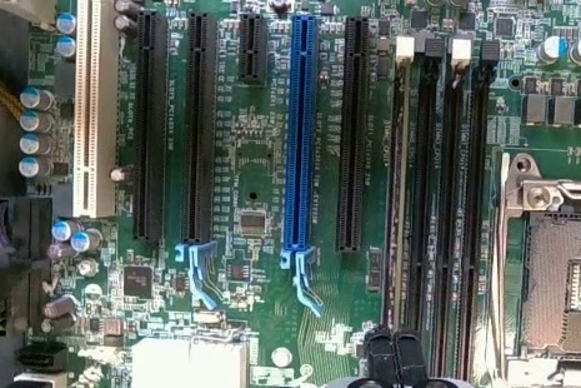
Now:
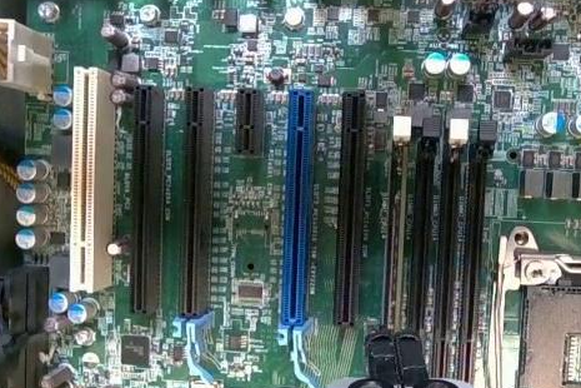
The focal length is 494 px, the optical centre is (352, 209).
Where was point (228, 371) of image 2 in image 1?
[230, 301]
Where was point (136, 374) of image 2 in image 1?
[139, 305]
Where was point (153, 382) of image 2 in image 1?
[155, 313]
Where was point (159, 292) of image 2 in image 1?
[162, 222]
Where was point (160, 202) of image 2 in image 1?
[163, 131]
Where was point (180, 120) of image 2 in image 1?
[183, 50]
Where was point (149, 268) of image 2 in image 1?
[152, 196]
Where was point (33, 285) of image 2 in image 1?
[36, 214]
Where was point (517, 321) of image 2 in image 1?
[520, 248]
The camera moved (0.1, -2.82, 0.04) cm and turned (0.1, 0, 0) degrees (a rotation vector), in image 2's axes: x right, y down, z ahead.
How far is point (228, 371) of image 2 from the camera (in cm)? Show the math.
Match in image 1: (230, 301)
Lens distortion: small
Without the rotation = (230, 301) rotated by (-0.1, 0, 0) degrees = (230, 302)
Disparity in y = 302 - 371 = -69 px
Pixels from centre = 302 - 209 = 93 px
Depth = (focal length × move down - pixels from centre × move ahead) / disparity = (494 × (-2.82) - 93 × 0.04) / (-69) = (-1393.08 - 3.72) / (-69) = -1396.8 / (-69) = 20.2 cm
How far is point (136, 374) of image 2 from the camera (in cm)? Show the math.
Match in image 1: (139, 305)
Lens distortion: small
Without the rotation = (139, 305) rotated by (-0.1, 0, 0) degrees = (139, 306)
Disparity in y = 306 - 374 = -68 px
Pixels from centre = 306 - 209 = 97 px
Depth = (focal length × move down - pixels from centre × move ahead) / disparity = (494 × (-2.82) - 97 × 0.04) / (-68) = (-1393.08 - 3.88) / (-68) = -1396.96 / (-68) = 20.5 cm
